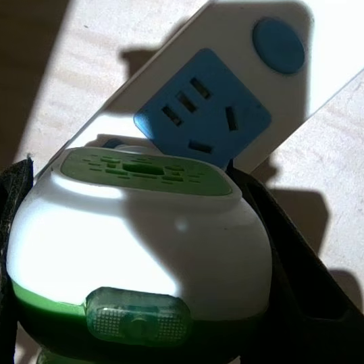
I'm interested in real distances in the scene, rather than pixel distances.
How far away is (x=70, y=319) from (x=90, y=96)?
5.51 inches

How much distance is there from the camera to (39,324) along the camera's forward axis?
7.7cm

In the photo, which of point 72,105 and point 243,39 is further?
point 72,105

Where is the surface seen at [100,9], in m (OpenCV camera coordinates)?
(-0.036, -0.076, 0.192)

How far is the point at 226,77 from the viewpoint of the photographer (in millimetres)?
134

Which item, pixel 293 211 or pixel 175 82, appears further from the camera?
pixel 293 211

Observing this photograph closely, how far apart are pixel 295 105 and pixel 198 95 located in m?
0.03

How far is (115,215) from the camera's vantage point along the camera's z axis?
77 millimetres

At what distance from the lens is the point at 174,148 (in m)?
0.13

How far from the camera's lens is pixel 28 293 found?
2.93 inches

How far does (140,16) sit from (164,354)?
0.506ft

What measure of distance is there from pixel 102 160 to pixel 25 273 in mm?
33

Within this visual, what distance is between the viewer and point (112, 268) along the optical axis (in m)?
0.07

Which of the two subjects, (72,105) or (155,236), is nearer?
(155,236)

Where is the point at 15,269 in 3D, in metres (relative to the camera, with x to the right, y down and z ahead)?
(-0.030, 0.016, 0.076)

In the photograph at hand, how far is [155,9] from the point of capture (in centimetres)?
19.1

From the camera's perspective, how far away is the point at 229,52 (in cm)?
13.4
